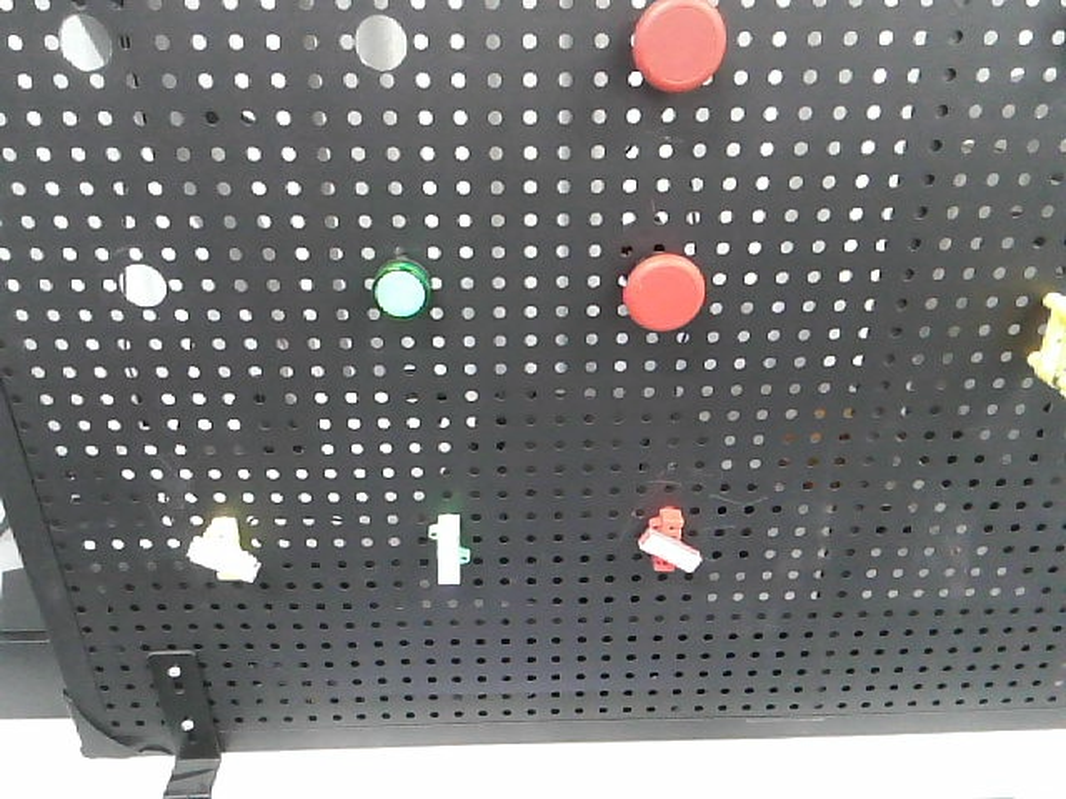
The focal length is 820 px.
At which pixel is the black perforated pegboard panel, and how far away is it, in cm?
(365, 360), 42.3 cm
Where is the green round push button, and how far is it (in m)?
(402, 288), 0.393 m
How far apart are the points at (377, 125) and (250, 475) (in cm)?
20.4
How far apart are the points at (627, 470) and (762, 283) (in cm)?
12.5
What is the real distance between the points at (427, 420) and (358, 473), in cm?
5.1
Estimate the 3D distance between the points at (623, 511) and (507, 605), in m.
0.096
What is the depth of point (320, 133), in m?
0.374
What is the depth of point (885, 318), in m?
0.428
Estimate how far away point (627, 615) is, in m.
0.506
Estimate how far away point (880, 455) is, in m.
0.467
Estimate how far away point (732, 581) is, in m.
0.497
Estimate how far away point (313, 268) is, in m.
0.399
